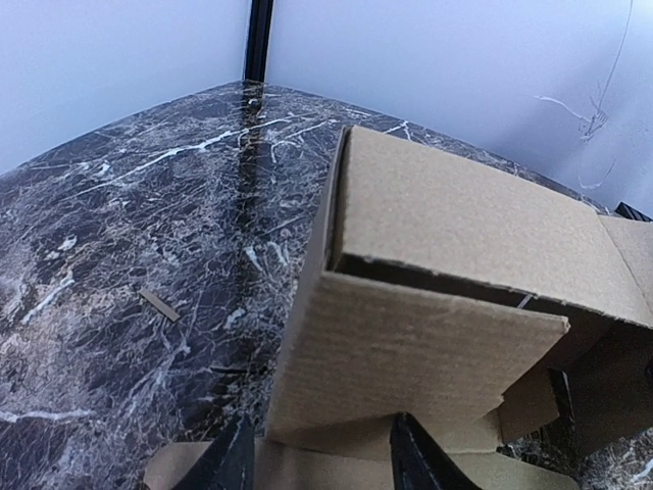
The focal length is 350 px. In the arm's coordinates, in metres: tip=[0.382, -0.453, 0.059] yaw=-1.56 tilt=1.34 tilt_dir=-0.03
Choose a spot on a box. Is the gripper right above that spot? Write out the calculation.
Box: pixel (456, 280)
Where the gripper would land: (326, 432)
Gap right in the image ~ 0.016 m
Gap up in the image ~ 0.004 m
Image right, in the arm's axes = (cos(yaw), sin(yaw)) = (cos(-1.56), sin(-1.56)) = (0.011, -1.000)
Image up, in the arm's axes = (-sin(yaw), cos(yaw)) = (1.000, 0.011)
Move = gap right * image right + gap up * image up = 0.016 * (0.011, -1.000) + 0.004 * (1.000, 0.011) = (0.004, -0.016) m
Target = tip + move = (0.382, -0.453) + (0.004, -0.016) = (0.386, -0.469) m
Length of the move = sqrt(0.004**2 + (-0.016)**2) = 0.016 m
Lined up (within 0.02 m)? 0.016 < 0.02, so yes
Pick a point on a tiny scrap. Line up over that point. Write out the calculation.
Tiny scrap: pixel (148, 295)
Where the gripper would land: (326, 432)
Gap right in the image ~ -0.090 m
Gap up in the image ~ 0.082 m
Image right, in the arm's axes = (cos(yaw), sin(yaw)) = (cos(-1.56), sin(-1.56)) = (0.011, -1.000)
Image up, in the arm's axes = (-sin(yaw), cos(yaw)) = (1.000, 0.011)
Move = gap right * image right + gap up * image up = -0.090 * (0.011, -1.000) + 0.082 * (1.000, 0.011) = (0.081, 0.091) m
Target = tip + move = (0.382, -0.453) + (0.081, 0.091) = (0.463, -0.362) m
Length of the move = sqrt(0.081**2 + 0.091**2) = 0.122 m
Lined up to begin with (within 0.02 m)? 0.122 >= 0.02, so no
